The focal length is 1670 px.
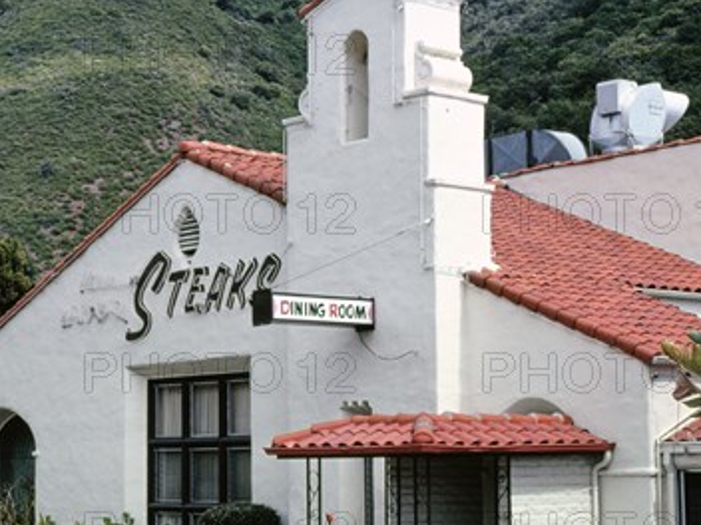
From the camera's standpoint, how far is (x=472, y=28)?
69404 millimetres

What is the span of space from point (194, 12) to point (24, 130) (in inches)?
558

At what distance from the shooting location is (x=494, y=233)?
20.6 meters

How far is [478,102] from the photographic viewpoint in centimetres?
1904

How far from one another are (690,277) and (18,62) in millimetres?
59073

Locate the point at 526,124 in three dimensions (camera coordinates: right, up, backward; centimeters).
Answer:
(480, 378, -4574)

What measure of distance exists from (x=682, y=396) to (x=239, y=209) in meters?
7.59

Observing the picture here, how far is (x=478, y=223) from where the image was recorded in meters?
18.8

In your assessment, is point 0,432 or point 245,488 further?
point 0,432

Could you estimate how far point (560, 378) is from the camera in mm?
17746

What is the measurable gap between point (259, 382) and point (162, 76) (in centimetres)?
5104

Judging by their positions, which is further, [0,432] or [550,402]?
[0,432]

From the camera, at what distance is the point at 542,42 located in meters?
56.2

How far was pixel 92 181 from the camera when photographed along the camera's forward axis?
63062 millimetres

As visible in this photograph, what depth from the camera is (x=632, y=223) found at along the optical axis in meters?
23.8

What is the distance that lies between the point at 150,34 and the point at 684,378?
6230 cm

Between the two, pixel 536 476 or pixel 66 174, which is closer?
pixel 536 476

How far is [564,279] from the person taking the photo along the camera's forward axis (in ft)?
63.8

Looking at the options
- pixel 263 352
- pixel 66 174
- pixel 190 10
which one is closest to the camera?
pixel 263 352

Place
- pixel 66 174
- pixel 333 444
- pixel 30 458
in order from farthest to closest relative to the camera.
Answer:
pixel 66 174
pixel 30 458
pixel 333 444

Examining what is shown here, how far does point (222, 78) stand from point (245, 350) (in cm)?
5202

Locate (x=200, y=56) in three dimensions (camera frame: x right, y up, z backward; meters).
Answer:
(-6.72, 9.22, -74.34)

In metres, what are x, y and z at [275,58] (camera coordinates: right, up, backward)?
(-3.39, 9.26, -75.54)
